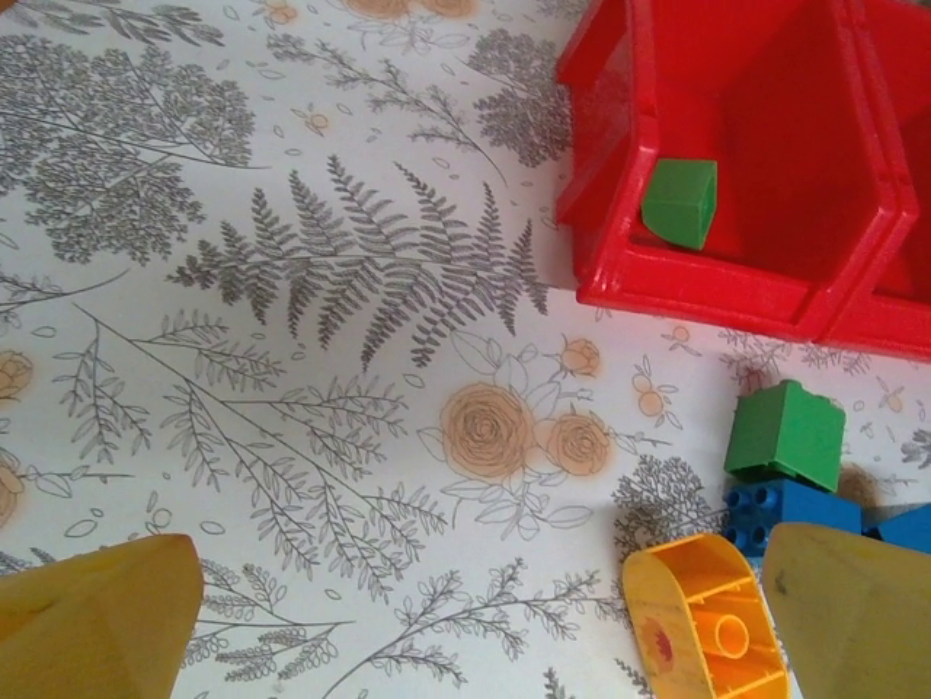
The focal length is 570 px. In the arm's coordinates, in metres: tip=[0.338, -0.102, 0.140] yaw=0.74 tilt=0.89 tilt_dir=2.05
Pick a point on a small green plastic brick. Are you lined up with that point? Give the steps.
Small green plastic brick: pixel (680, 203)
Where the gripper would land if lowered straight down: (376, 574)
Gap right in the picture ≈ 0.131 m
Gap up in the picture ≈ 0.163 m
Picture right, in the arm's axes = (cos(yaw), sin(yaw)) = (cos(0.74), sin(0.74)) = (0.738, 0.674)
Picture up, in the arm's axes = (-sin(yaw), cos(yaw)) = (-0.674, 0.738)
Move = gap right * picture right + gap up * picture up = 0.131 * (0.738, 0.674) + 0.163 * (-0.674, 0.738) = (-0.013, 0.209) m
Goal = tip + move = (0.338, -0.102) + (-0.013, 0.209) = (0.325, 0.107) m
Length of the move = sqrt((-0.013)^2 + 0.209^2) = 0.209 m
Lined up (within 0.02 m)? 0.209 >= 0.02, so no
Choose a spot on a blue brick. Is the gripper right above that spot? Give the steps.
Blue brick: pixel (758, 506)
Where the gripper would land if lowered straight down: (376, 574)
Gap right in the picture ≈ 0.150 m
Gap up in the picture ≈ 0.024 m
Picture right, in the arm's axes = (cos(yaw), sin(yaw)) = (cos(0.74), sin(0.74)) = (0.738, 0.674)
Picture up, in the arm's axes = (-sin(yaw), cos(yaw)) = (-0.674, 0.738)
Move = gap right * picture right + gap up * picture up = 0.150 * (0.738, 0.674) + 0.024 * (-0.674, 0.738) = (0.095, 0.119) m
Goal = tip + move = (0.338, -0.102) + (0.095, 0.119) = (0.433, 0.017) m
Length of the move = sqrt(0.095^2 + 0.119^2) = 0.152 m
Lined up (within 0.02 m)? 0.152 >= 0.02, so no
